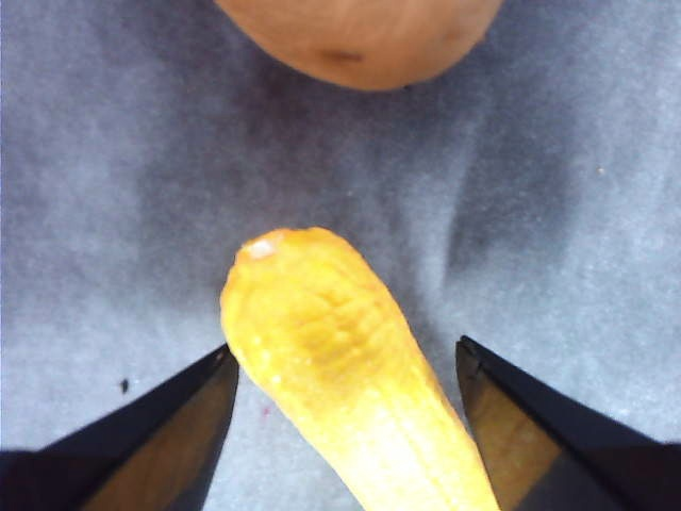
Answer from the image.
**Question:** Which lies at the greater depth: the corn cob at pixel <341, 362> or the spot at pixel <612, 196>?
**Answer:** the spot at pixel <612, 196>

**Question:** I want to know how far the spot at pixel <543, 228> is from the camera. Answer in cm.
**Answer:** 16.3 cm

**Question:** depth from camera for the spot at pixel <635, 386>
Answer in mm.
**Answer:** 187 mm

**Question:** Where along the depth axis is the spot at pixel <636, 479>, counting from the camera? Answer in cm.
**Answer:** 6.4 cm

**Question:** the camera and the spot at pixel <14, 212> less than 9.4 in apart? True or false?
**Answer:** true

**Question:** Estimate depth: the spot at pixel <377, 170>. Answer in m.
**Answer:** 0.147 m

